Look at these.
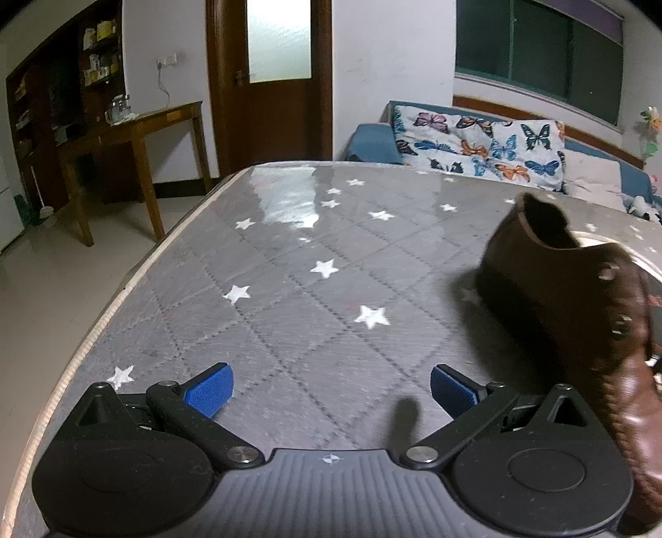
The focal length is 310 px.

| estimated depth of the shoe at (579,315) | 12.1cm |
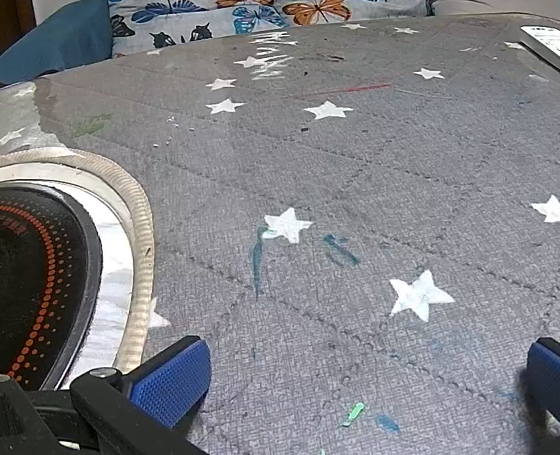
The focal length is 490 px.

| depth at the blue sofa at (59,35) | 119.0cm |
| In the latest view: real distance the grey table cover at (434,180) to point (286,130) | 9.8cm |
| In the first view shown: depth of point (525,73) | 177.0cm |
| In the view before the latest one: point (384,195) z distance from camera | 39.4cm |
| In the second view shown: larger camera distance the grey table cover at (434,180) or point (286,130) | point (286,130) |
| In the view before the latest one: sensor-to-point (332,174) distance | 46.2cm |
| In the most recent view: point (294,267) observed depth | 19.3cm |
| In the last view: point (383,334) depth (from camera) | 16.1cm |
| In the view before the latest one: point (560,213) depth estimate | 18.7cm |
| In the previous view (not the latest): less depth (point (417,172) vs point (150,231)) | point (417,172) |
